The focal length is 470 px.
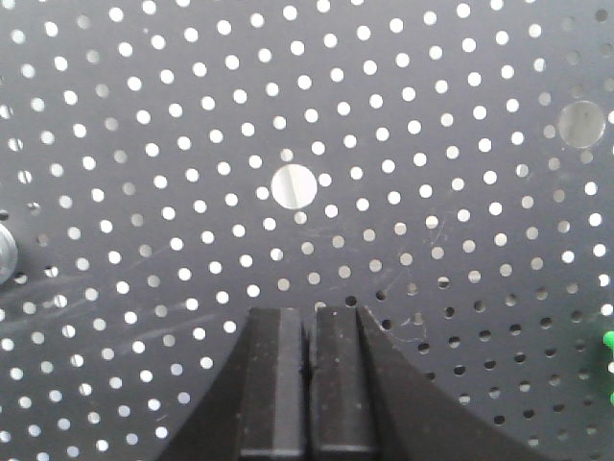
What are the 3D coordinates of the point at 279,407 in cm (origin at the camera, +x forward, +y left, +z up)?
(7.8, 0.4, -3.1)

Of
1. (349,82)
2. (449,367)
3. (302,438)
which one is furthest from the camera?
(449,367)

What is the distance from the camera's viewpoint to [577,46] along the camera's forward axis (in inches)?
8.91

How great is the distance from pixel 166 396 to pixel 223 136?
0.444ft

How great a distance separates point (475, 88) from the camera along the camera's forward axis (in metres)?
0.229

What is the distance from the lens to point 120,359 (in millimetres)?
243

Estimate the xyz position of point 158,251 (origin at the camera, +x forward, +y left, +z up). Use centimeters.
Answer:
(23.6, 7.3, -1.7)

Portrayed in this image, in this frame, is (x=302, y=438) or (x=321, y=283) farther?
(x=321, y=283)

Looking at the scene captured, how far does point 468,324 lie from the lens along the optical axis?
0.244 metres

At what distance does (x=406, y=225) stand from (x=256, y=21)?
4.75 inches

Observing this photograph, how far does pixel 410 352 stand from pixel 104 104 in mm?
194

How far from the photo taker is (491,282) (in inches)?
9.48

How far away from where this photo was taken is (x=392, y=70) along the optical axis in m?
0.226

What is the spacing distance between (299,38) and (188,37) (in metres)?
0.052

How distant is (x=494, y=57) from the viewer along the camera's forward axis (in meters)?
0.226

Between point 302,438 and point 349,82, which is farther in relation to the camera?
point 349,82

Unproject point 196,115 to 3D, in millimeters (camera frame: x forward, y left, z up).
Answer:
(227, 52, 48)

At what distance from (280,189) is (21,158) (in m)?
0.124

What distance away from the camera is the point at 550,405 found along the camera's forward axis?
0.825 ft

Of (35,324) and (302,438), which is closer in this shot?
(302,438)

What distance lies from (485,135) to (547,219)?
0.052m

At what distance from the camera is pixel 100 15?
22.1 centimetres

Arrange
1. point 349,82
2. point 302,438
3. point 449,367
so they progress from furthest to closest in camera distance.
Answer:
point 449,367 > point 349,82 > point 302,438
